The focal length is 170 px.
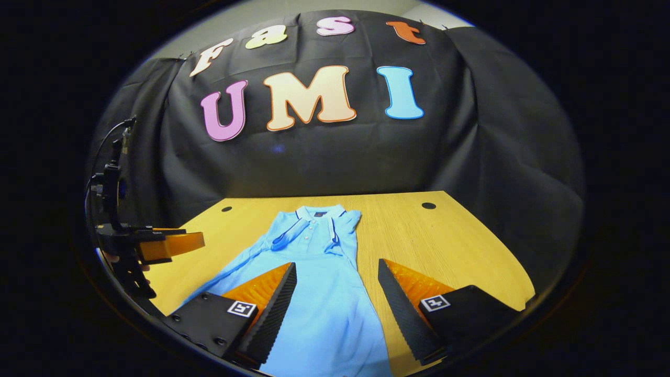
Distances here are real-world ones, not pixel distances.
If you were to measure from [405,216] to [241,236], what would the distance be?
51.6cm

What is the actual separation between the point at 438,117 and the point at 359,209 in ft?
1.890

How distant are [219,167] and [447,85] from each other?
117.8 centimetres

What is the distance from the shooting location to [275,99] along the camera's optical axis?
528 millimetres

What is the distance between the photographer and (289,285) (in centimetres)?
11.5

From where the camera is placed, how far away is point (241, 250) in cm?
37.5

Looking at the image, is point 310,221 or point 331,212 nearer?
point 310,221

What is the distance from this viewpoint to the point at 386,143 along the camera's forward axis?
0.614m

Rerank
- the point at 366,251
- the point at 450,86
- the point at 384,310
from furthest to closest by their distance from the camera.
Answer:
the point at 450,86 → the point at 366,251 → the point at 384,310

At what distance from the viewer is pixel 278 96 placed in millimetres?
525

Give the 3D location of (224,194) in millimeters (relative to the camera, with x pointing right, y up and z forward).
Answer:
(-547, -10, 698)

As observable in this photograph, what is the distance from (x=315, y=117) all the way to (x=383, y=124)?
0.871 ft

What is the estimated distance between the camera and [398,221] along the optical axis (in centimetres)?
47.1

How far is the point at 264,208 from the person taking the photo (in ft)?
2.010

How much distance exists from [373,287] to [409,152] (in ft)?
1.911

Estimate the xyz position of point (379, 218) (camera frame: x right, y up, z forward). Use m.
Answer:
(0.139, -0.089, 0.500)

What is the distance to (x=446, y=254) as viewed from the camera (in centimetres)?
30.8

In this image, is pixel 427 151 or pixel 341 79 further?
pixel 427 151

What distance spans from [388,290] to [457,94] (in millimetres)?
944

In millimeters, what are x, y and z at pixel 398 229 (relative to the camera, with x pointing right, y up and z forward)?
(176, -115, 434)

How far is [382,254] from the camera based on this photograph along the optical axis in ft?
1.148

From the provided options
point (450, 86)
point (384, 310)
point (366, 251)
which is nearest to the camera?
point (384, 310)

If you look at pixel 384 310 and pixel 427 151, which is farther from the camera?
pixel 427 151
